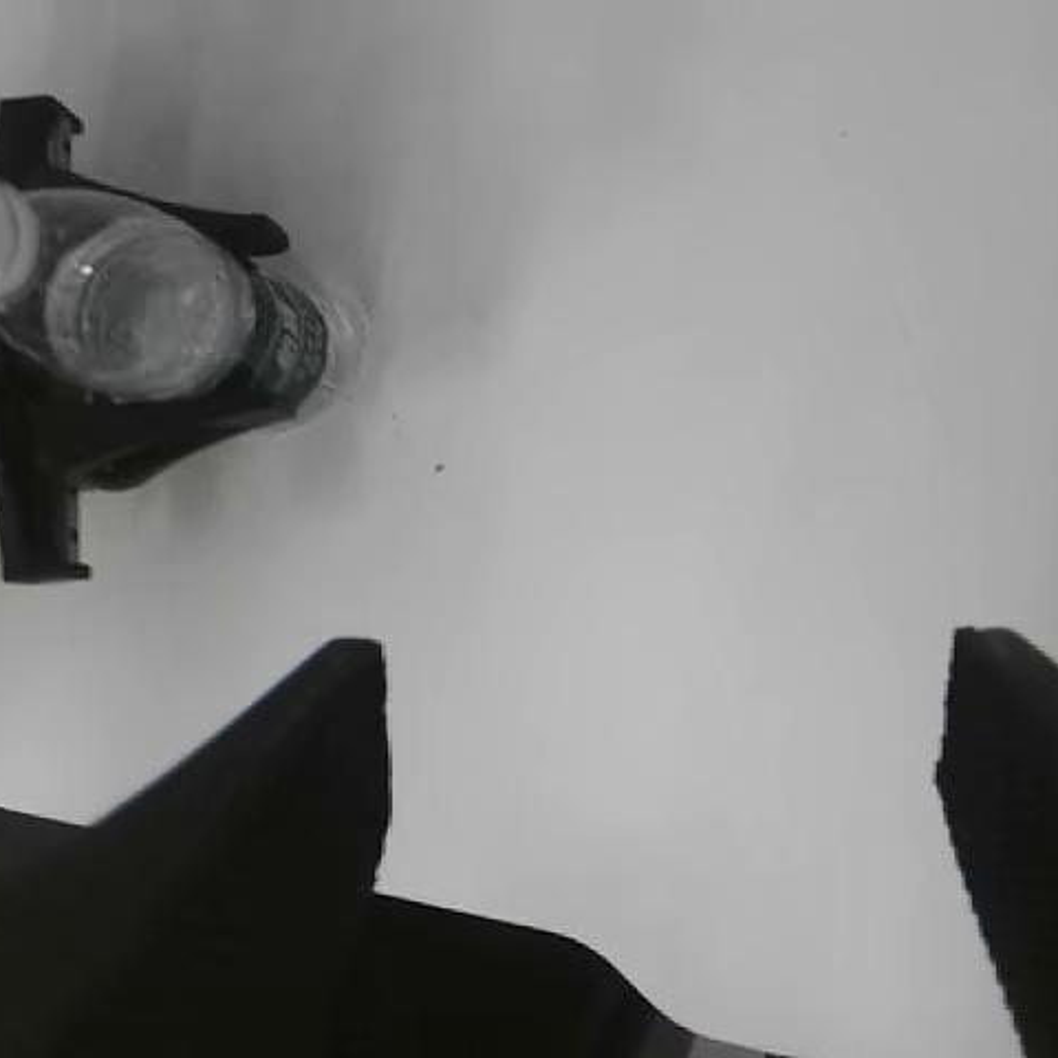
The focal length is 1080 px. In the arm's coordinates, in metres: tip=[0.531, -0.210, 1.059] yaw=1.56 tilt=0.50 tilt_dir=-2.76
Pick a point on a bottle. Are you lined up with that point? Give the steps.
Bottle: at (104, 287)
Spot straight below the gripper: (811, 582)
Offset right in the picture ≈ -0.179 m
Offset up in the picture ≈ 0.085 m
Picture right, in the arm's axes = (cos(yaw), sin(yaw)) = (cos(1.56), sin(1.56)) = (0.011, 1.000)
Picture up, in the arm's axes = (-sin(yaw), cos(yaw)) = (-1.000, 0.011)
Move = offset right · picture right + offset up · picture up = -0.179 · (0.011, 1.000) + 0.085 · (-1.000, 0.011) = (-0.087, -0.178) m
Goal = tip + move = (0.531, -0.210) + (-0.087, -0.178) = (0.444, -0.388) m
Length of the move = √((-0.087)² + (-0.178)²) = 0.198 m
Lined up (within 0.02 m)? 0.198 ≥ 0.02, so no
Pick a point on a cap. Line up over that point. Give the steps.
Cap: at (1, 214)
Spot straight below the gripper: (811, 582)
Offset right in the picture ≈ -0.179 m
Offset up in the picture ≈ 0.095 m
Picture right, in the arm's axes = (cos(yaw), sin(yaw)) = (cos(1.56), sin(1.56)) = (0.011, 1.000)
Picture up, in the arm's axes = (-sin(yaw), cos(yaw)) = (-1.000, 0.011)
Move = offset right · picture right + offset up · picture up = -0.179 · (0.011, 1.000) + 0.095 · (-1.000, 0.011) = (-0.097, -0.178) m
Goal = tip + move = (0.531, -0.210) + (-0.097, -0.178) = (0.434, -0.388) m
Length of the move = √((-0.097)² + (-0.178)²) = 0.203 m
Lined up before moving (within 0.02 m)? 0.203 ≥ 0.02, so no
